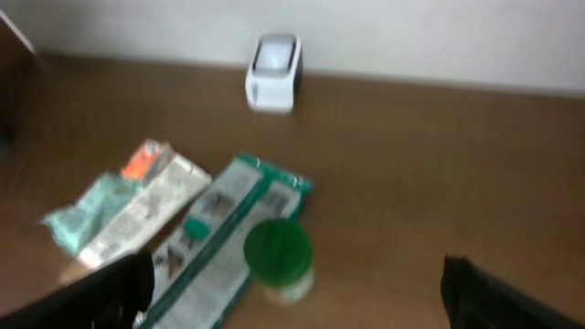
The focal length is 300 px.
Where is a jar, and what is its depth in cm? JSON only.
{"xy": [277, 245], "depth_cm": 28.9}
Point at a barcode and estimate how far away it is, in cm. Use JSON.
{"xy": [275, 200], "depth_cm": 40.5}
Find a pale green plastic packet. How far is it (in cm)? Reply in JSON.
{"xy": [196, 302], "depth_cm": 33.1}
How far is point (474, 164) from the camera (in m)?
0.43
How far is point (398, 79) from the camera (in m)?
0.58
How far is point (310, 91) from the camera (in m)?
0.59
